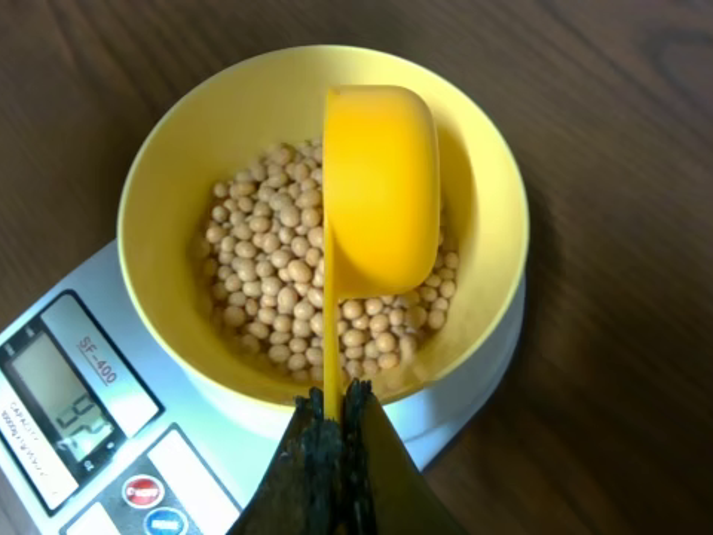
<question>What is the distance between the camera and the white scale seen at column 17, row 431 (cm)? Number only.</question>
<answer>17.5</answer>
<question>40 centimetres: is the surface at column 233, row 437 farther than that from the camera?</question>
<answer>No</answer>
<question>Checking: how far is the yellow scoop seen at column 376, row 177 from my camera right now (cm)? Number only.</question>
<answer>11.8</answer>
